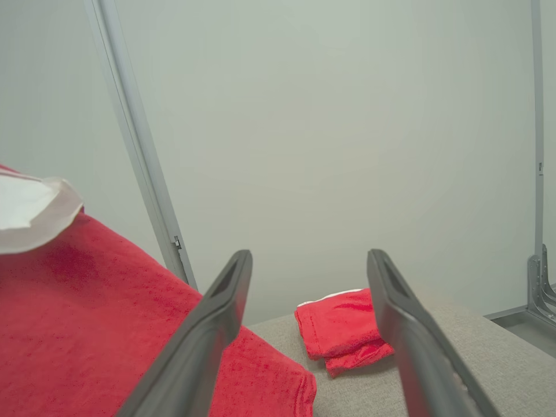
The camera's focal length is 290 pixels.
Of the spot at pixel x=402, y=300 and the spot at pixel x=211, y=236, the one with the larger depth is the spot at pixel x=211, y=236.
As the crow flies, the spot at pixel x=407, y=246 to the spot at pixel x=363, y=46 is 51 cm.
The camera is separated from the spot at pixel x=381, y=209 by 73 cm.
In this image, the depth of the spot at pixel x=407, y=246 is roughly 74 cm.
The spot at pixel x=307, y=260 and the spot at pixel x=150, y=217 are 40 cm apart.
